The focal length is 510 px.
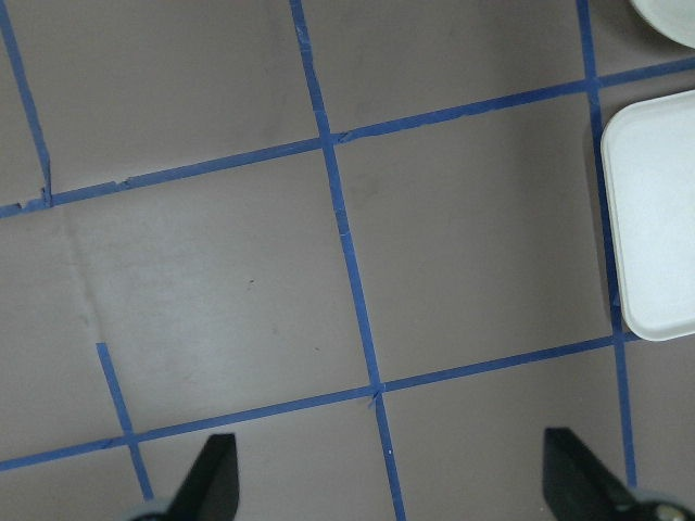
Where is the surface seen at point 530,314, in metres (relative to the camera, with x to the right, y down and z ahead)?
(0.172, 0.051, 0.481)

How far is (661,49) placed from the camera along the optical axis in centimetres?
43.7

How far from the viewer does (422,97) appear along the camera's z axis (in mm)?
441

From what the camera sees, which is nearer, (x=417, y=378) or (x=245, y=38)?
(x=245, y=38)

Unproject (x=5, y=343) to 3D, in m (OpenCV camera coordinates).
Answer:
(-0.325, 0.079, 0.475)

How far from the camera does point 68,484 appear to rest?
0.506 metres

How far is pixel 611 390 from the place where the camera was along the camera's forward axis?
49.9 centimetres

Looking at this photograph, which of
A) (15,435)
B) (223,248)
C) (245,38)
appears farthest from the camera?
(15,435)

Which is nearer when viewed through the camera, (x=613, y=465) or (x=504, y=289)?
(x=504, y=289)

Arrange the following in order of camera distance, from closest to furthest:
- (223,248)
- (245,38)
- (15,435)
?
(245,38) < (223,248) < (15,435)

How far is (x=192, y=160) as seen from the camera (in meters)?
0.447

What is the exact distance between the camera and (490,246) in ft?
1.536

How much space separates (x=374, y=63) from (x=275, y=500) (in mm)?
434

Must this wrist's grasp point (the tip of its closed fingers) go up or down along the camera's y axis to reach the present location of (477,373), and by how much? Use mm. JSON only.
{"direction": "down", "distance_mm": 53}

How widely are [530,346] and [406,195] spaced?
7.49 inches

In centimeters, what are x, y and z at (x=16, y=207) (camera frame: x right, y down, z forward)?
(-29.8, -4.7, 45.0)

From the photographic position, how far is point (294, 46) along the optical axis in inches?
16.95

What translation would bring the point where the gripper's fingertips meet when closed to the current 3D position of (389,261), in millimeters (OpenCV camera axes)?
(25, -57, 308)

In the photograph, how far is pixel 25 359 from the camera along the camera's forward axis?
47.9 centimetres

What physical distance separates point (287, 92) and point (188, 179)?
11.6 cm

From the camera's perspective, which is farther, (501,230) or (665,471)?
(665,471)

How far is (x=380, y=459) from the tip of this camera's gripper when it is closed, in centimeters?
37.7

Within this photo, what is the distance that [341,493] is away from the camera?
0.514 meters

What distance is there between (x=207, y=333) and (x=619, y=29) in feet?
1.499

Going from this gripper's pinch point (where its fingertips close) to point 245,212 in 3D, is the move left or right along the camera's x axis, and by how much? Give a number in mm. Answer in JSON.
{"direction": "left", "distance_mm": 106}

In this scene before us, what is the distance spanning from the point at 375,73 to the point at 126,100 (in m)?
0.216

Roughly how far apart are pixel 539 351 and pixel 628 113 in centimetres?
23.1
